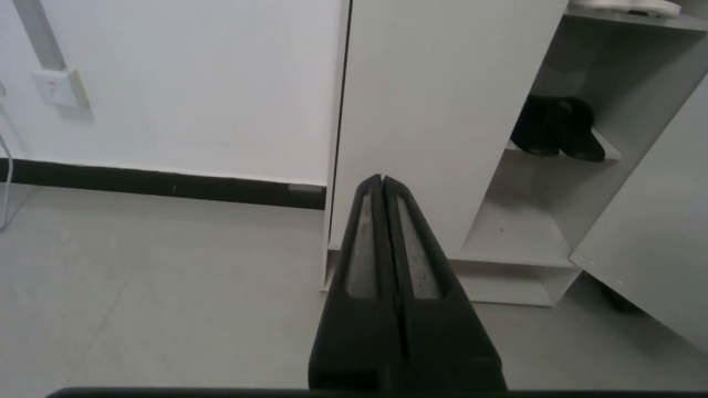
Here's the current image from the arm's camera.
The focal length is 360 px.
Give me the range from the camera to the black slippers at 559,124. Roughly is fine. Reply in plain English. Depth: 53 cm.
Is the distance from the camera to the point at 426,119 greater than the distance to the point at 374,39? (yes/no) Yes.
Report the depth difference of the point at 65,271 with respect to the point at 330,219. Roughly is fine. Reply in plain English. The point at 65,271 is 11 cm farther back.
